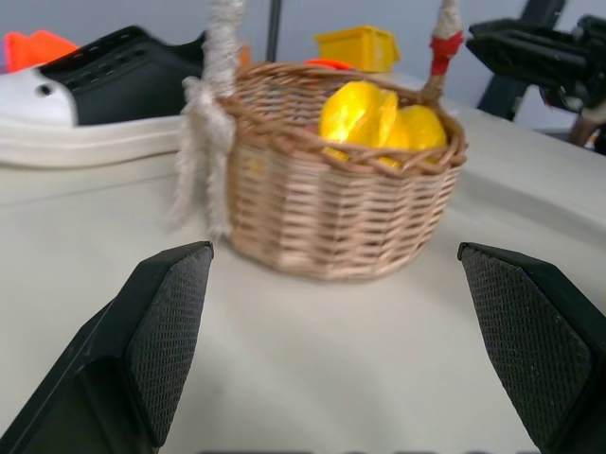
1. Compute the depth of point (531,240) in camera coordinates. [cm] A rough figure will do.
35 cm from the camera.
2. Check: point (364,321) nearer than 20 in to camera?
Yes
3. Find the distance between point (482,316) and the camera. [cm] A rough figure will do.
Approximately 9 cm.
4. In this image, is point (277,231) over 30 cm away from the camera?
No
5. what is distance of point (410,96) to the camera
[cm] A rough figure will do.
I'd estimate 33 cm.
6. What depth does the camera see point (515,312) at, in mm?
That's 77 mm.
